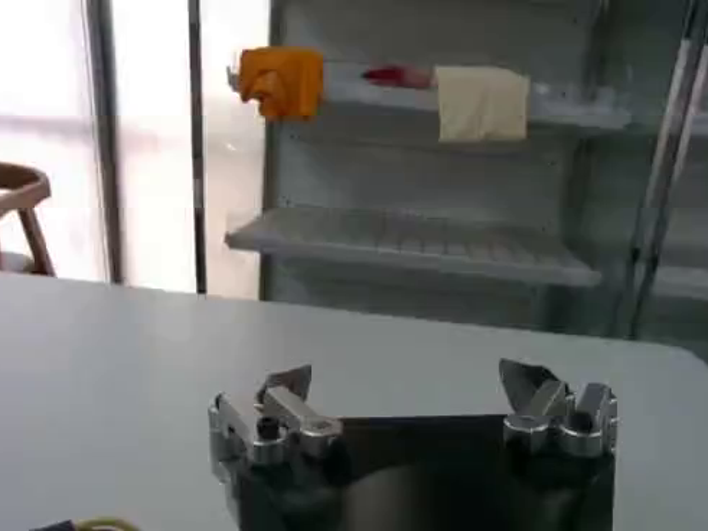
Q: What distance separates the spot at pixel (283, 183) from the spot at pixel (61, 316)? Use inches.
A: My estimate is 40.4 in.
Q: What distance separates the spot at pixel (300, 215) from the spot at pixel (506, 104)? Use inches.
A: My estimate is 25.8 in.
Q: What distance separates the spot at pixel (371, 199) from the spot at pixel (299, 358)? Use inches.
A: My estimate is 41.6 in.
Q: How far away from the viewer does the spot at pixel (299, 358) sit? Use inches.
A: It's 19.2 in away.
Q: At what distance from the camera does the spot at pixel (371, 199) appear? Use inches.
A: About 59.0 in.
